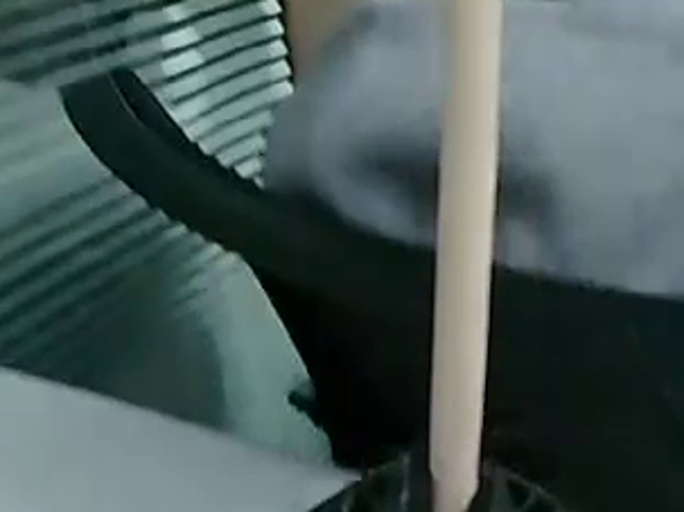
1. Which is farther away in this picture, the spot at pixel <217, 348> or the spot at pixel <565, 199>? Return JSON.
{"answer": "spot at pixel <217, 348>"}
2. Let me know the depth of the spot at pixel <127, 253>. In cm, please. Return JSON.
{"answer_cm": 108.1}
3. For this image, determine the depth of the spot at pixel <114, 325>. In cm, please. Return JSON.
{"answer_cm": 107.9}
4. I want the one farther from the camera, the spot at pixel <220, 113> or the spot at pixel <529, 93>. Return JSON.
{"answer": "spot at pixel <220, 113>"}
5. What is the Euclidean distance between the spot at pixel <127, 253> and the spot at pixel <294, 3> (cm)? Return JSON.
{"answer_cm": 31.3}
6. Estimate, in the real 3D scene, the distance from the spot at pixel <114, 325> to the spot at pixel <565, 199>. In cm, please. Return JSON.
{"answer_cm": 69.8}
7. In the actual world, the spot at pixel <220, 113> is how far from the spot at pixel <217, 348> (cm)? Return JSON.
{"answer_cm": 26.2}
